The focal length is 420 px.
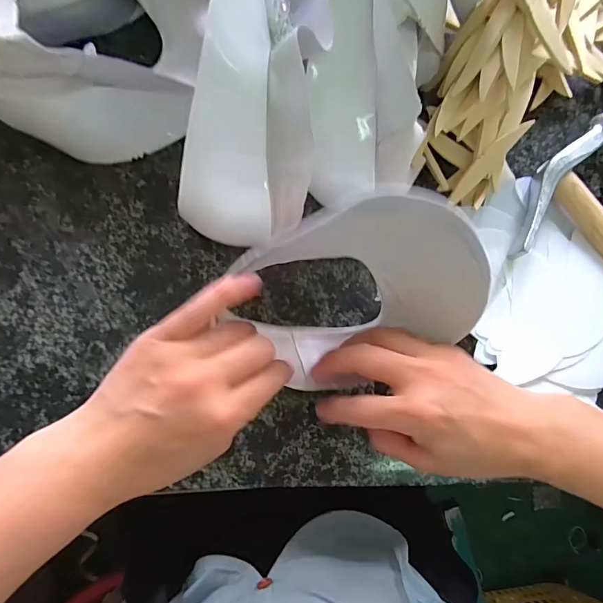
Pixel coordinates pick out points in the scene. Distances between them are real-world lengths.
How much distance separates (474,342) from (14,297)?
34.6 cm

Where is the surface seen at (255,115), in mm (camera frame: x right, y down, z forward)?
(-24, -105, 270)

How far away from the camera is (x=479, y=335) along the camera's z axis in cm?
32.2

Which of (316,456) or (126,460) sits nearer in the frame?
(126,460)

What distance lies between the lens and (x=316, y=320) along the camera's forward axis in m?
0.34

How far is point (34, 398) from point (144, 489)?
13.8 cm

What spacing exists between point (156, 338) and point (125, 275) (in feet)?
0.39

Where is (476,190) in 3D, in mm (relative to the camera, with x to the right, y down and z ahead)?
(142, -85, 337)

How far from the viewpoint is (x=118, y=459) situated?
0.22 meters

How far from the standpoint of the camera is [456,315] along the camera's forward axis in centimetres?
26.9

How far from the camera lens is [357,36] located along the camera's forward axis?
0.27 metres

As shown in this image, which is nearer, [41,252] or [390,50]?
[390,50]

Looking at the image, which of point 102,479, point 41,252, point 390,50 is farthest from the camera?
point 41,252

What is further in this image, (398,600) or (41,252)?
(41,252)

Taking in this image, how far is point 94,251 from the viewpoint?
0.34m

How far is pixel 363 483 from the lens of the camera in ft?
1.02

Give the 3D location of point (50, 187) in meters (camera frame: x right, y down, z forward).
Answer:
(-0.180, -0.078, 0.351)

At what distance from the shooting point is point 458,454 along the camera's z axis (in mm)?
227

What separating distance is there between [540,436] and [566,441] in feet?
0.05

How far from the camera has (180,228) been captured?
347 mm

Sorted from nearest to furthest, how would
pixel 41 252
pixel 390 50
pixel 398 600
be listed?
pixel 390 50, pixel 398 600, pixel 41 252

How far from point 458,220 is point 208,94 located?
0.498 ft

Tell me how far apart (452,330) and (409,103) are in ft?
0.47
